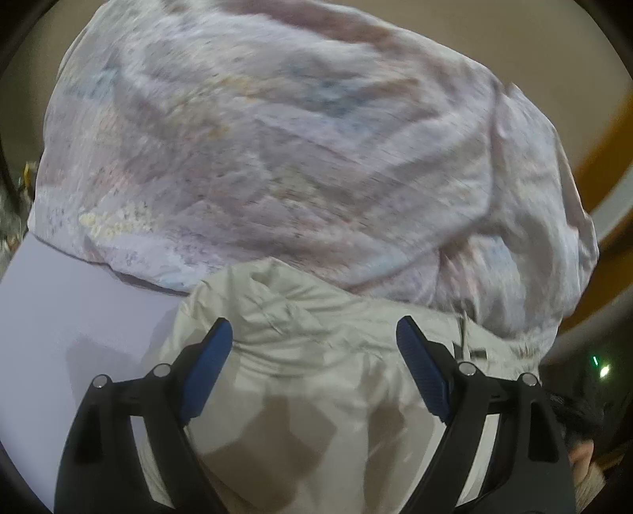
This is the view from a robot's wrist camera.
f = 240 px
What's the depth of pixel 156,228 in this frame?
roughly 197 millimeters
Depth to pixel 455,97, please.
roughly 163 millimeters
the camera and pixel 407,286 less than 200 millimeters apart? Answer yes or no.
no
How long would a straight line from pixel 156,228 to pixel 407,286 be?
roughly 274 millimeters
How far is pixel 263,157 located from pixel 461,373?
roughly 176 millimeters
